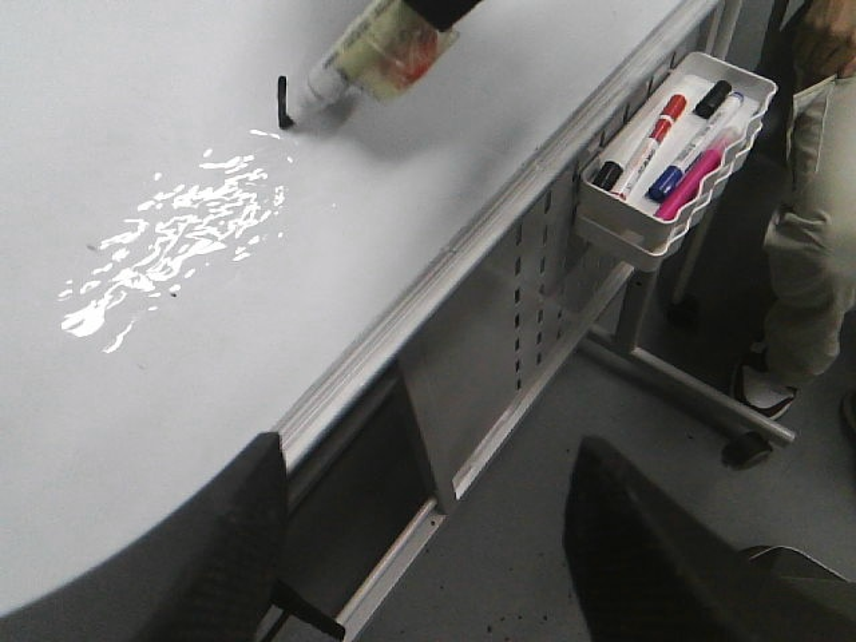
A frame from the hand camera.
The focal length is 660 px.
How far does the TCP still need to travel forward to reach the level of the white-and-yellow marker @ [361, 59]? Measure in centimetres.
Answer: About 18.3 cm
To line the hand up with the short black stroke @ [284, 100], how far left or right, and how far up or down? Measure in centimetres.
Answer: 5.9 cm left, 5.0 cm up
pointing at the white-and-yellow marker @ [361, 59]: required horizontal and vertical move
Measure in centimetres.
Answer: 2.4 cm left, 6.7 cm up
